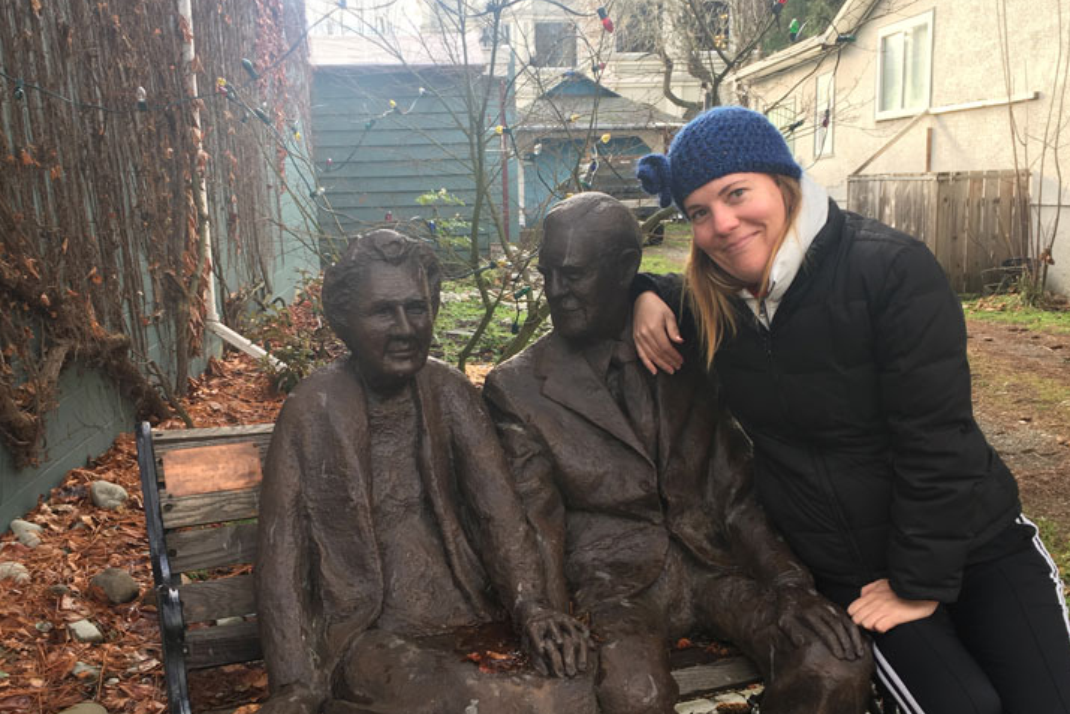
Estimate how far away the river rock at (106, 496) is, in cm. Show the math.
Edges: (89, 496), (128, 496)
True size ≈ 19.6 cm
Size in pixels = 128 − 89 = 39 px
Focal length ≈ 1030 px
Depth = focal length × true size ÷ size in pixels = 1030 × 19.6 ÷ 39 = 517.6 cm
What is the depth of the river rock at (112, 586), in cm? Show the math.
Edges: (90, 587), (140, 587)
True size ≈ 20.9 cm
Size in pixels = 140 − 90 = 50 px
Depth = focal length × true size ÷ size in pixels = 1030 × 20.9 ÷ 50 = 430.5 cm
